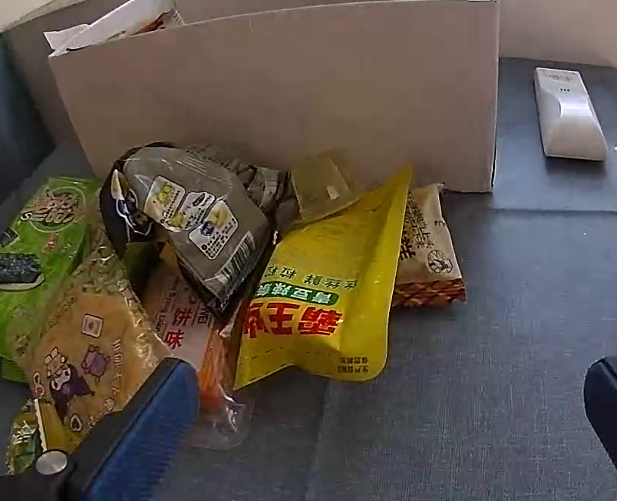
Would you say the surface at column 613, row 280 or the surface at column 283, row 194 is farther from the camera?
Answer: The surface at column 283, row 194 is farther.
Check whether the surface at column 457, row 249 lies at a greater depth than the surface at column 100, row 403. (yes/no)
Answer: yes
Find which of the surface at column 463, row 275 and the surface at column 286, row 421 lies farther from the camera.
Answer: The surface at column 463, row 275 lies farther out.
